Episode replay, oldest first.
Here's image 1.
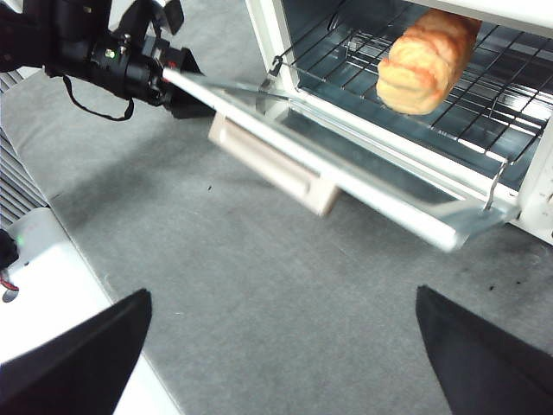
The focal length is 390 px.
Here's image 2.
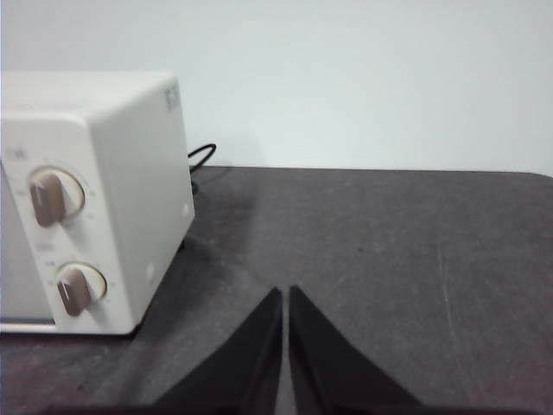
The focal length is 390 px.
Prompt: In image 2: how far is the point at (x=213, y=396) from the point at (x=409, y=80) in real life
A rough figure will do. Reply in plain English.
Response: The Euclidean distance from the point at (x=409, y=80) to the point at (x=213, y=396) measures 0.68 m.

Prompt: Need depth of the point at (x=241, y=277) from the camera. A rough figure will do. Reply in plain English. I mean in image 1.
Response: The point at (x=241, y=277) lies at roughly 0.39 m from the camera.

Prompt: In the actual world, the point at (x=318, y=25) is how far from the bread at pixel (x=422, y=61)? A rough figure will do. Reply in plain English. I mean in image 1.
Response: The real-world distance between the point at (x=318, y=25) and the bread at pixel (x=422, y=61) is approximately 0.17 m.

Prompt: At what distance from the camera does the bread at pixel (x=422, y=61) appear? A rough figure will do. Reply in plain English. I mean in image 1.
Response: The distance from the camera to the bread at pixel (x=422, y=61) is 0.30 m.

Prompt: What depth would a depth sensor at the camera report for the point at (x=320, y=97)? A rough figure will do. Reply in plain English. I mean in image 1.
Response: The range from the camera to the point at (x=320, y=97) is 0.44 m.

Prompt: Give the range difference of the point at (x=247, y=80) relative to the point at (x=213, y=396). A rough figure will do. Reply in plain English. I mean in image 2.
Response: Compared with the point at (x=213, y=396), the point at (x=247, y=80) is farther from the lens by 0.61 m.

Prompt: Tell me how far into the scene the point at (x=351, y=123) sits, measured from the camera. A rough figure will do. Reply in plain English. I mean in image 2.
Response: The camera sees the point at (x=351, y=123) at a depth of 0.70 m.

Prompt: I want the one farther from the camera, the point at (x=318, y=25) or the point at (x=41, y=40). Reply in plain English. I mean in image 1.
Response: Of the pair the point at (x=318, y=25) and the point at (x=41, y=40), the one farther out is the point at (x=318, y=25).

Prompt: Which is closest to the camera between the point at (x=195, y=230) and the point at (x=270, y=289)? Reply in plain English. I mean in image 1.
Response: For the point at (x=195, y=230) versus the point at (x=270, y=289), closer to the camera is the point at (x=270, y=289).

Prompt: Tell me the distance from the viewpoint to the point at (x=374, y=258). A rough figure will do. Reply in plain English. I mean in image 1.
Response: Measured from the camera, the point at (x=374, y=258) is 0.37 m away.

